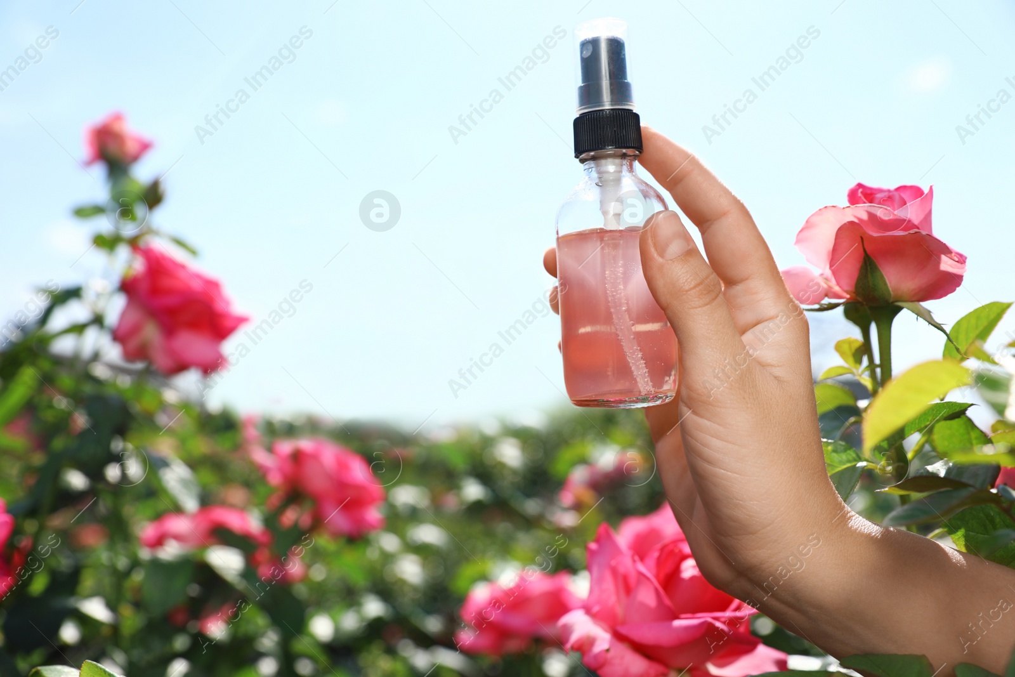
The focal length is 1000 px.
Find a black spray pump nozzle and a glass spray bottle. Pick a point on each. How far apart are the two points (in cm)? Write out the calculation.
Black spray pump nozzle: pixel (604, 91), depth ≈ 37.8 cm
Glass spray bottle: pixel (608, 245), depth ≈ 37.4 cm
Difference across the image ≈ 5.9 cm
Depth difference = 37.8 - 37.4 = 0.4 cm
Distance = √(difference across the image² + depth difference²) = √(5.9² + 0.4²) = 5.9 cm
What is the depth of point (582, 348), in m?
0.374
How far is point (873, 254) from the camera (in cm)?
32.9
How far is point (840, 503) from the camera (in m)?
0.312
